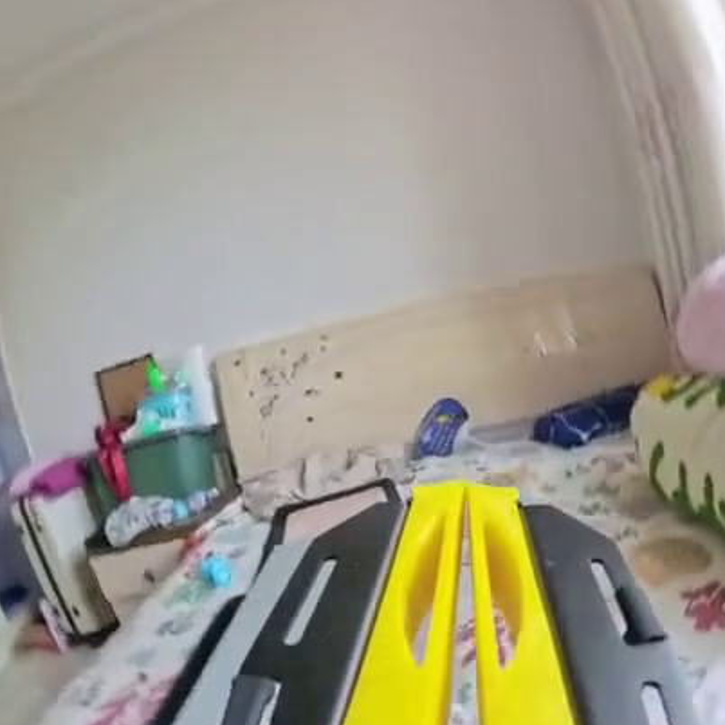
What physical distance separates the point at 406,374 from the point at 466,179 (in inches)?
41.96

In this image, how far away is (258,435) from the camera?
257.3 cm

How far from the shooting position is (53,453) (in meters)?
2.76

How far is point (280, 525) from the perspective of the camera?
72.18 inches

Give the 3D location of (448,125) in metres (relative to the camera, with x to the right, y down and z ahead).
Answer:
(0.403, -1.273, 2.605)

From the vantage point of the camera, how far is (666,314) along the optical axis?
2.43 m

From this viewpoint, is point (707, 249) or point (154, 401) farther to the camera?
point (154, 401)

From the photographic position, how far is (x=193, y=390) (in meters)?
2.58

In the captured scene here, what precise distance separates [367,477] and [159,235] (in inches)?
69.81

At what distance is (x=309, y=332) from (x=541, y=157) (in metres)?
1.52

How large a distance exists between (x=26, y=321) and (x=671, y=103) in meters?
3.44

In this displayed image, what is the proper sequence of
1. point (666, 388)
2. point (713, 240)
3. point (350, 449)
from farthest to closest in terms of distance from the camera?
point (350, 449) → point (713, 240) → point (666, 388)

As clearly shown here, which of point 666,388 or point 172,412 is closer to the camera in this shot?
point 666,388

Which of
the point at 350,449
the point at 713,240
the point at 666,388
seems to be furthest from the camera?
the point at 350,449

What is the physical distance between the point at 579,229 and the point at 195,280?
2027 mm

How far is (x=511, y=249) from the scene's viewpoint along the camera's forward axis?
2570 mm

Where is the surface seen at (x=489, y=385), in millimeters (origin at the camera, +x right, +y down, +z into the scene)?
(625, 101, 2480)

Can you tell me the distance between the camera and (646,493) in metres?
1.25

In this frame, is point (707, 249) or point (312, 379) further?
point (312, 379)

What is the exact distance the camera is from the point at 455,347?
2.53m

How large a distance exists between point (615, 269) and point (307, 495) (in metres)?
1.93

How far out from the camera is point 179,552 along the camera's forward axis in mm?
1976

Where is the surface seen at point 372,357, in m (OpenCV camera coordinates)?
(0.048, -0.024, 2.564)
